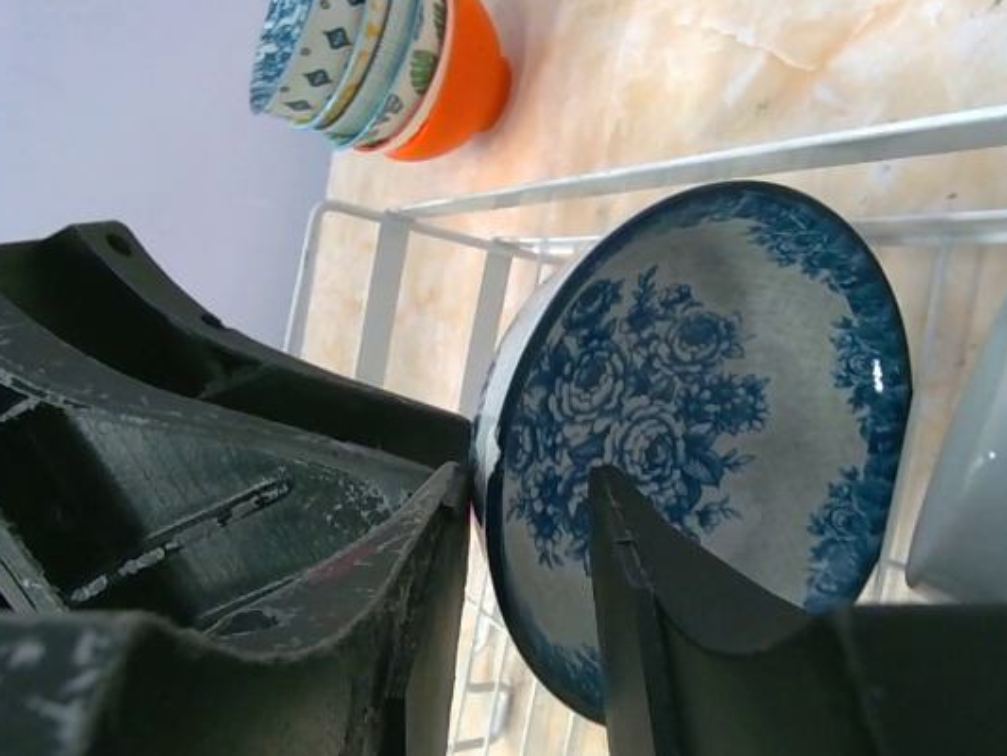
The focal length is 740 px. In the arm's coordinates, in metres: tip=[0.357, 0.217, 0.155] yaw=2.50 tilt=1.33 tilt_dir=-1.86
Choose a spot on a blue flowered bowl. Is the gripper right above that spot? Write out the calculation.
Blue flowered bowl: pixel (316, 10)
Spot straight below the gripper: (713, 499)
Error right in the image ≈ -0.179 m
Error up in the image ≈ 0.242 m
Image right, in the arm's axes = (cos(yaw), sin(yaw)) = (cos(2.50), sin(2.50)) = (-0.801, 0.598)
Image up, in the arm's axes = (-sin(yaw), cos(yaw)) = (-0.598, -0.801)
Move = error right · image right + error up · image up = -0.179 · (-0.801, 0.598) + 0.242 · (-0.598, -0.801) = (-0.001, -0.301) m
Goal = tip + move = (0.357, 0.217) + (-0.001, -0.301) = (0.356, -0.084) m
Length of the move = √((-0.001)² + (-0.301)²) = 0.301 m
Lined up (within 0.02 m)? 0.301 ≥ 0.02, so no
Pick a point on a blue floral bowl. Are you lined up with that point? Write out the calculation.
Blue floral bowl: pixel (715, 354)
Spot straight below the gripper: (713, 499)
Error right in the image ≈ 0.006 m
Error up in the image ≈ 0.034 m
Image right, in the arm's axes = (cos(yaw), sin(yaw)) = (cos(2.50), sin(2.50)) = (-0.801, 0.598)
Image up, in the arm's axes = (-sin(yaw), cos(yaw)) = (-0.598, -0.801)
Move = error right · image right + error up · image up = 0.006 · (-0.801, 0.598) + 0.034 · (-0.598, -0.801) = (-0.025, -0.024) m
Goal = tip + move = (0.357, 0.217) + (-0.025, -0.024) = (0.332, 0.193) m
Length of the move = √((-0.025)² + (-0.024)²) = 0.035 m
Lined up (within 0.02 m)? 0.035 ≥ 0.02, so no
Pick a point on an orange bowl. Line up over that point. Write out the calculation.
Orange bowl: pixel (477, 89)
Spot straight below the gripper: (713, 499)
Error right in the image ≈ -0.198 m
Error up in the image ≈ 0.254 m
Image right, in the arm's axes = (cos(yaw), sin(yaw)) = (cos(2.50), sin(2.50)) = (-0.801, 0.598)
Image up, in the arm's axes = (-sin(yaw), cos(yaw)) = (-0.598, -0.801)
Move = error right · image right + error up · image up = -0.198 · (-0.801, 0.598) + 0.254 · (-0.598, -0.801) = (0.007, -0.322) m
Goal = tip + move = (0.357, 0.217) + (0.007, -0.322) = (0.364, -0.105) m
Length of the move = √(0.007² + (-0.322)²) = 0.322 m
Lined up before the move (within 0.02 m)? 0.322 ≥ 0.02, so no
